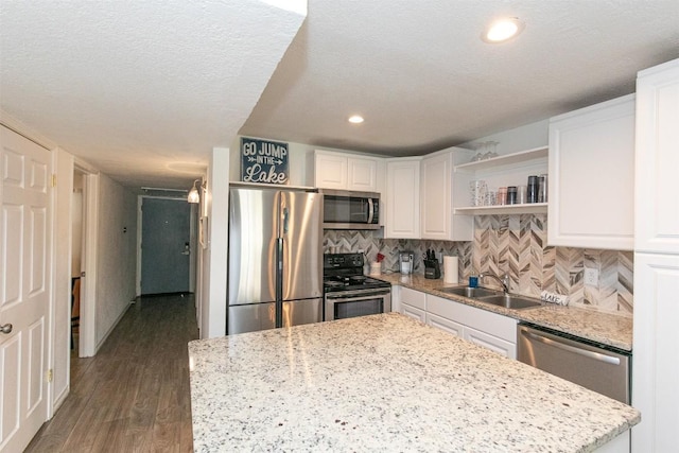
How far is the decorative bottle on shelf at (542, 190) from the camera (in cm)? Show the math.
Opposite edges: (543, 174), (542, 202)
Real size: about 22.1 cm
Apparent size = sqrt((543 - 542)^2 + (202 - 174)^2) = 28 px
Focal length: about 330 px
Distance from the camera = focal length * real size / apparent size = 330 * 22.1 / 28 = 260.5 cm
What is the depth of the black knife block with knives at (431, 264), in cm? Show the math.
Opposite edges: (430, 249), (432, 279)
Real size: about 34.0 cm
Apparent size = sqrt((432 - 430)^2 + (279 - 249)^2) = 30 px
Distance from the camera = focal length * real size / apparent size = 330 * 34.0 / 30 = 374.0 cm
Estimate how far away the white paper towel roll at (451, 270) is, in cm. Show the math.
Opposite edges: (451, 255), (451, 284)
Real size: about 30.3 cm
Apparent size = 284 - 255 = 29 px
Distance from the camera = focal length * real size / apparent size = 330 * 30.3 / 29 = 344.8 cm
